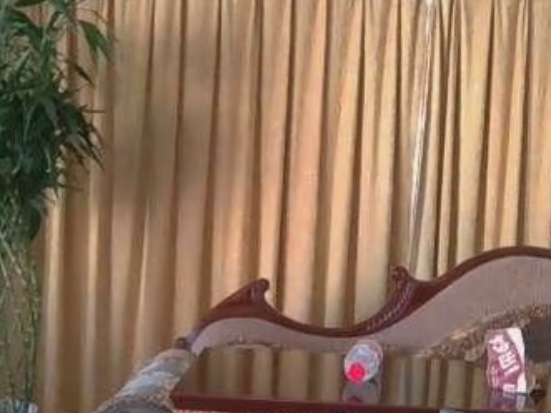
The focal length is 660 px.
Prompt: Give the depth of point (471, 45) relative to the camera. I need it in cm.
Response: About 330.3 cm.

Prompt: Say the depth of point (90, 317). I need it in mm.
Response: About 3173 mm.

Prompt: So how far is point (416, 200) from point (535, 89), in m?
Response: About 0.796 m.

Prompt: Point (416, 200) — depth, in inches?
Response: About 127.6 in.

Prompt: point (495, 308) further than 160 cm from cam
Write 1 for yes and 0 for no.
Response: 1

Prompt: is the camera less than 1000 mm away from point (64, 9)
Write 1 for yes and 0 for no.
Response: 0

